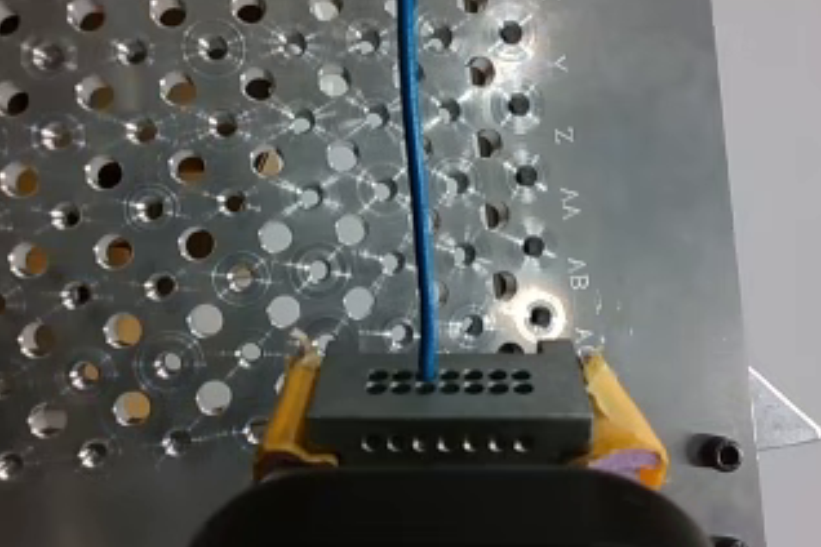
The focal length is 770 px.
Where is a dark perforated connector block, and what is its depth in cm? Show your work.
Pixel: (499, 414)
Edge pixels: (313, 402), (587, 402)
Size in pixels = 587 - 313 = 274 px
Actual size ≈ 4.0 cm
Depth = focal length * actual size / size in pixels = 770 * 4.0 / 274 = 11.2 cm
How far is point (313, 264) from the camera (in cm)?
20.8
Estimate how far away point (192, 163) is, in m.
0.203
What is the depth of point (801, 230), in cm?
26.0
